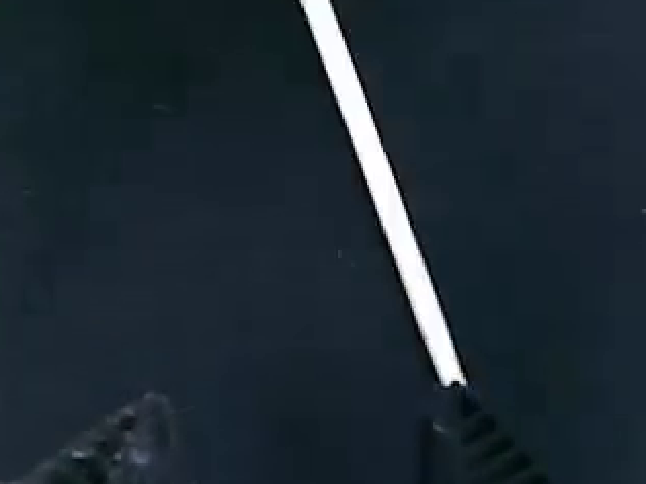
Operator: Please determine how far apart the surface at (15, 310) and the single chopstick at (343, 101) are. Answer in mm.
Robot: 83mm.
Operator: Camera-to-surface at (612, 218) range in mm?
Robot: 235mm.
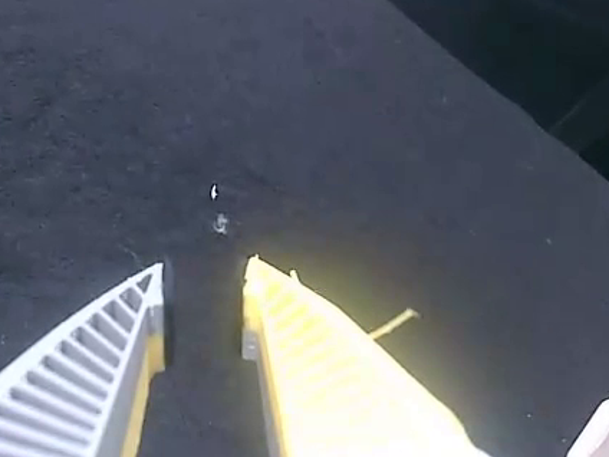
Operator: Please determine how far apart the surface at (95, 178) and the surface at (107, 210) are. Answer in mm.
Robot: 16mm.
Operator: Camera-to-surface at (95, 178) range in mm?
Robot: 254mm.
